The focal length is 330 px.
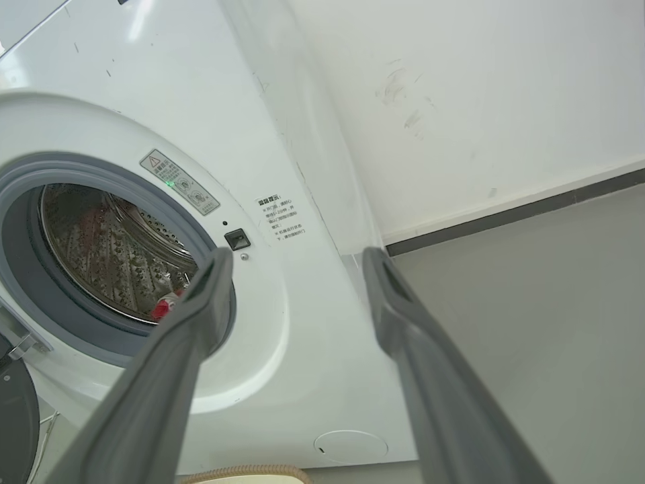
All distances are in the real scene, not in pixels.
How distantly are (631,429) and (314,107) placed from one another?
0.641 m

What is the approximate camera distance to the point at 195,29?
0.230 meters

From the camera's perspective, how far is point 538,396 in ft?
1.862

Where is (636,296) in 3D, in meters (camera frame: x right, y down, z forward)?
(0.579, 0.101, 0.638)

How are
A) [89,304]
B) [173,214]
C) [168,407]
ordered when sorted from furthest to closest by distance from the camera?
1. [89,304]
2. [173,214]
3. [168,407]

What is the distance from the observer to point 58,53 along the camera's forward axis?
24.3 cm

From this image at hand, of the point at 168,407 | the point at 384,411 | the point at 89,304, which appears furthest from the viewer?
the point at 89,304

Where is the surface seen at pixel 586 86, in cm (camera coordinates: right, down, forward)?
(59.3, -35.1, 76.8)

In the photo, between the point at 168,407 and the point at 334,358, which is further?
the point at 334,358

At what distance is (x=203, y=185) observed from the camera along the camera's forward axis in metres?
0.318

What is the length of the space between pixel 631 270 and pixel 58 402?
111.1 centimetres

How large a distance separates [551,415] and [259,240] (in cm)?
54.0

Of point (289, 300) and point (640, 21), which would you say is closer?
point (289, 300)

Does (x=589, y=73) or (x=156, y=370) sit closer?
(x=156, y=370)

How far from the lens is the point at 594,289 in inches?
27.13

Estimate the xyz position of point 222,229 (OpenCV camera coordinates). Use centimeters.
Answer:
(-10.8, -1.4, 34.5)

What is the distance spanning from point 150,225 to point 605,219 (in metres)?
1.103

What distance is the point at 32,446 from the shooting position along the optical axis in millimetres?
456

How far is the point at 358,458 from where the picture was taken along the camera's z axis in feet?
1.781

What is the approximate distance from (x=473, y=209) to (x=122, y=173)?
87.0 centimetres

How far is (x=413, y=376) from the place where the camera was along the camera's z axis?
0.076 m

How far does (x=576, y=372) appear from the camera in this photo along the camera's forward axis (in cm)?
57.5

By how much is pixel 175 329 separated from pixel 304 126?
323mm
